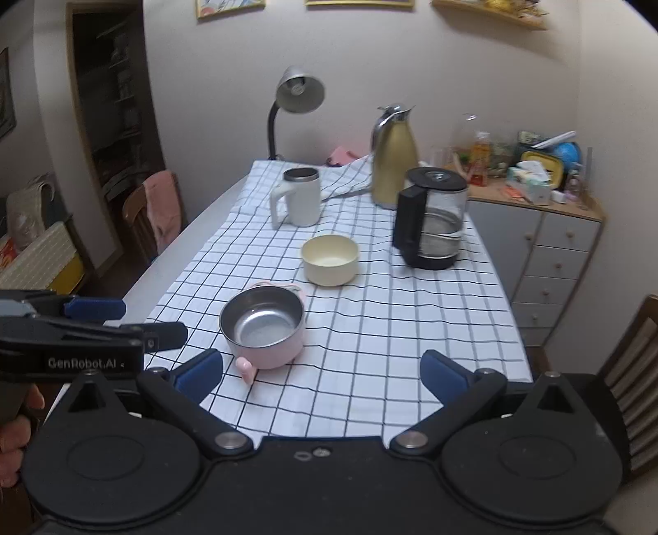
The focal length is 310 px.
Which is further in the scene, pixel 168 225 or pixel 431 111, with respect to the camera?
pixel 168 225

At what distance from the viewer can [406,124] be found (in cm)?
70.5

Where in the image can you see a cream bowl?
[330,259]

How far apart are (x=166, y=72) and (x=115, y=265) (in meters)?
1.591

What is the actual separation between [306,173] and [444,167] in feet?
1.639

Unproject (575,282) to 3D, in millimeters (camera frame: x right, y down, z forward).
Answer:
(1012, 7, 923)

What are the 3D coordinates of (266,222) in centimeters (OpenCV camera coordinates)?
(-15.0, -15.3, 78.5)

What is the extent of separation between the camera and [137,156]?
2710 millimetres

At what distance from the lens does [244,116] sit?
1.085m

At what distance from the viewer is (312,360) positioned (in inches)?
17.37

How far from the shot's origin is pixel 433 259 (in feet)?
1.908

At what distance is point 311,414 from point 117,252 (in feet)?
7.820

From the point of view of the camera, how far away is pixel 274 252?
26.40 inches

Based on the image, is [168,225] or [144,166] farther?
[144,166]

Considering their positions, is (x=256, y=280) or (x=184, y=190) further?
(x=184, y=190)

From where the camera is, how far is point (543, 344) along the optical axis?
1.152m

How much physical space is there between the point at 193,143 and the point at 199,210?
1.114 ft

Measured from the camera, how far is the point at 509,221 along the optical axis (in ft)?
2.763

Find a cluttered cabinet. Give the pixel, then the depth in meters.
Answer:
(551,247), 0.861 meters
